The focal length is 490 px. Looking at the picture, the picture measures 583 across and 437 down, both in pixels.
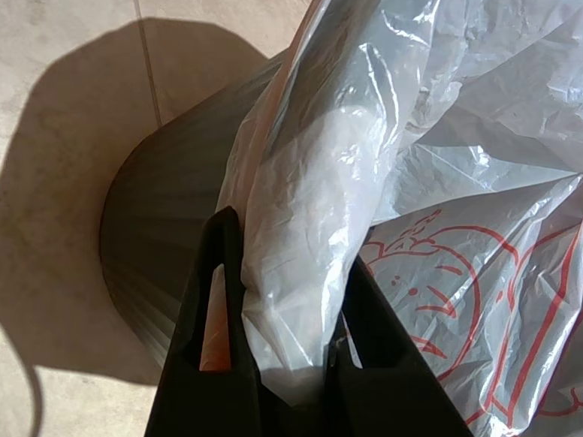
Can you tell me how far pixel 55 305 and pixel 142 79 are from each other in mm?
176

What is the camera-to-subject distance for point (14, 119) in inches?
12.09

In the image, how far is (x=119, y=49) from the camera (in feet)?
1.14

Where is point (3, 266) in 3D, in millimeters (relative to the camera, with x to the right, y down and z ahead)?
(-194, 32, 306)

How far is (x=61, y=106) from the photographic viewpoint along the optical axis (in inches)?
12.78

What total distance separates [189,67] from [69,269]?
0.586 feet

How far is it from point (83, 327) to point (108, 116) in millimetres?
155

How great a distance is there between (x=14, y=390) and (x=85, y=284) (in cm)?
8.7

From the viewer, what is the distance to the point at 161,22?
36.3 cm

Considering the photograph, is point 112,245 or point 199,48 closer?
point 112,245

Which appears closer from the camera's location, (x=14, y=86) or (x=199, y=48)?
(x=14, y=86)

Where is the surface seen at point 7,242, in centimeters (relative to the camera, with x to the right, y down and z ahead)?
(-19.2, 1.6, 30.7)

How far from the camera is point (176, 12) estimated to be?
0.37 meters

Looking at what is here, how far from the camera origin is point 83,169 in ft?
1.10

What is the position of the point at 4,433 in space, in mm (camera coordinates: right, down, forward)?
(-200, 150, 309)

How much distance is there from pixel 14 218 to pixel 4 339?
0.08m

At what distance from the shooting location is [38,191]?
31.7cm

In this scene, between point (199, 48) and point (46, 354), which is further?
point (199, 48)

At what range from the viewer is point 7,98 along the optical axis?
304mm

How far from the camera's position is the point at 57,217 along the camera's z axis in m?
0.33

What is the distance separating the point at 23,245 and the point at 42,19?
0.15m
